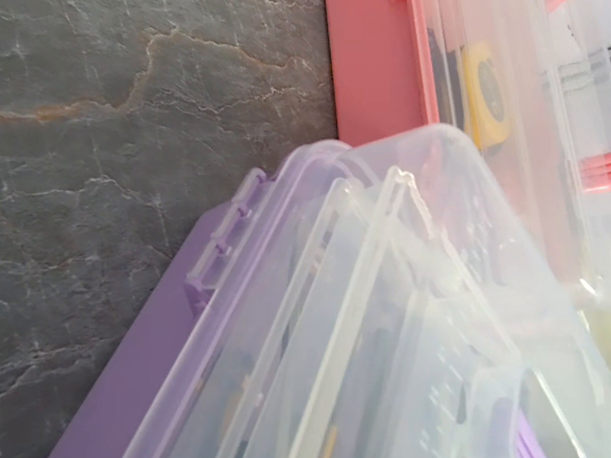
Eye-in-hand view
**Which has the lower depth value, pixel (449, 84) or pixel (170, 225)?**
pixel (170, 225)

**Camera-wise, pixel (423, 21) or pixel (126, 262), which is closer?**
pixel (126, 262)

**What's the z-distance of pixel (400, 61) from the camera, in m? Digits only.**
0.294

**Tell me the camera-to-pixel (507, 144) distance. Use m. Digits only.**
0.268

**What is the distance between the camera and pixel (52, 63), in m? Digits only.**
0.196

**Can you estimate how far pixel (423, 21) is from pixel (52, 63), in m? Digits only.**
0.195

